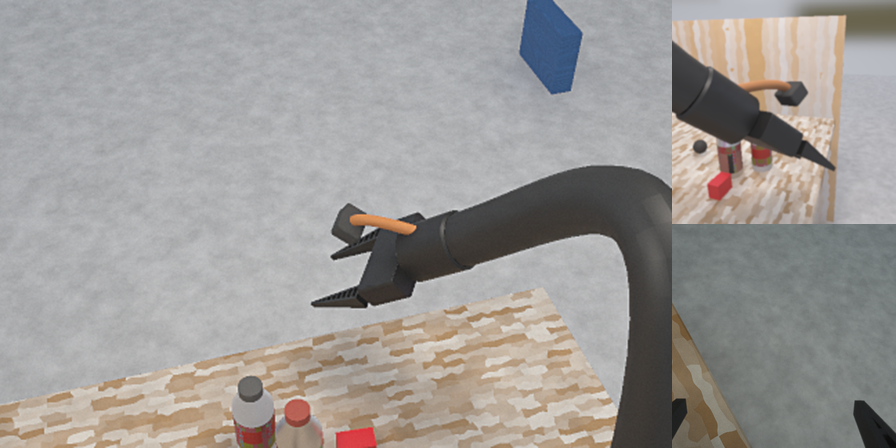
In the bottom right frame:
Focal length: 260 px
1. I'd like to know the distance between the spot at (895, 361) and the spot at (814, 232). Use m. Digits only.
0.768
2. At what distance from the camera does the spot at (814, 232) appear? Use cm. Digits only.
135.9
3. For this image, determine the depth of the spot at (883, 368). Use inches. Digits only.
39.3
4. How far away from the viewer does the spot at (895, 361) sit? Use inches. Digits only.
40.3
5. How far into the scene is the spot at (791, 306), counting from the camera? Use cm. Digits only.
108.2
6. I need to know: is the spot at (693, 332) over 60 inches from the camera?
no
